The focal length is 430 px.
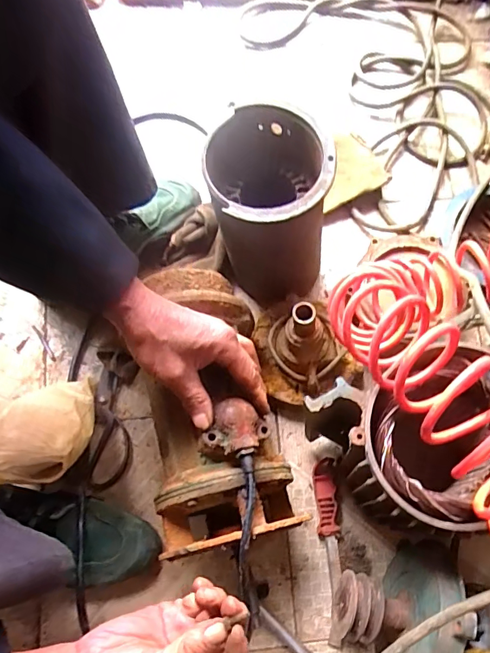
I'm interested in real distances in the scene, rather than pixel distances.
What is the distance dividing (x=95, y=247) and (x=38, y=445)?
0.708 feet

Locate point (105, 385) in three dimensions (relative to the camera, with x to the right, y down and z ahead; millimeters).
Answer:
(-176, 92, 615)

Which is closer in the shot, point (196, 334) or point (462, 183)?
point (196, 334)

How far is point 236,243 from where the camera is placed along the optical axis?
55.6 centimetres

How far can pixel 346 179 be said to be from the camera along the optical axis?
669mm

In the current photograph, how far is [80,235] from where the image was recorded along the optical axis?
0.370 m

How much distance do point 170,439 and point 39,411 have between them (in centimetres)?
16.2

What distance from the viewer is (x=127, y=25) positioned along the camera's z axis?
0.915 metres

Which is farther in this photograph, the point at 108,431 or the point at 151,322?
the point at 108,431

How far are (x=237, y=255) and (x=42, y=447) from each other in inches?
12.12

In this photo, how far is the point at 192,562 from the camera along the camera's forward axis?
491 mm

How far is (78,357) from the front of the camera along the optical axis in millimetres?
646

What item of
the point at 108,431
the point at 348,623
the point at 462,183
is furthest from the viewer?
the point at 462,183

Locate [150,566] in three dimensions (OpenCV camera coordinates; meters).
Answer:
(-0.113, 0.298, 0.499)

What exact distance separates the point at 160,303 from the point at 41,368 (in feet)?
1.059

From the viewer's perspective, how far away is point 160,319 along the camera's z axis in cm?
39.3

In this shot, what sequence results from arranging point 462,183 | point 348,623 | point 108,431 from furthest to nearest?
point 462,183 → point 108,431 → point 348,623

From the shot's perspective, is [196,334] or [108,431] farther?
[108,431]

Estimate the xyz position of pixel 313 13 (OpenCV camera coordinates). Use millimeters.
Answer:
(130, -473, 821)

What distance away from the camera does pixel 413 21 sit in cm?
77.3

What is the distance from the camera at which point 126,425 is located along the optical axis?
59.0 centimetres

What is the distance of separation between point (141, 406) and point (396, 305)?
388 millimetres

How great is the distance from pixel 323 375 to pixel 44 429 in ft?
1.023
